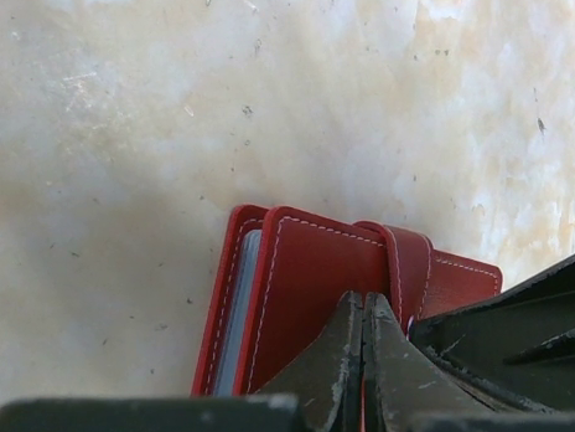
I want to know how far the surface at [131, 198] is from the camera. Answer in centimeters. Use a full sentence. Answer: By my estimate, the surface at [131, 198] is 13.4 cm from the camera.
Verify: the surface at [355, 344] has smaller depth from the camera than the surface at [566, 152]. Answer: Yes
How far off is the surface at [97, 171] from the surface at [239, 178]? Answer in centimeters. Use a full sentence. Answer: The Euclidean distance from the surface at [239, 178] to the surface at [97, 171] measures 3.7 cm.
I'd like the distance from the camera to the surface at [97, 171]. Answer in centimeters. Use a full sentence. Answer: The surface at [97, 171] lies at roughly 13.0 cm from the camera.
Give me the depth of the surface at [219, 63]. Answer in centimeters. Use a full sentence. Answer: The distance between the camera and the surface at [219, 63] comes out to 14.6 cm.
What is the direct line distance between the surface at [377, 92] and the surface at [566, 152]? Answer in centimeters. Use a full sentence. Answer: The straight-line distance between the surface at [377, 92] and the surface at [566, 152] is 13.6 cm.
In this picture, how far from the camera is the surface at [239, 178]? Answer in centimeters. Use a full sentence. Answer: The camera is separated from the surface at [239, 178] by 15.0 cm.
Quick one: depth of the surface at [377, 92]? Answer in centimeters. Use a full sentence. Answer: The distance between the camera and the surface at [377, 92] comes out to 17.9 cm.
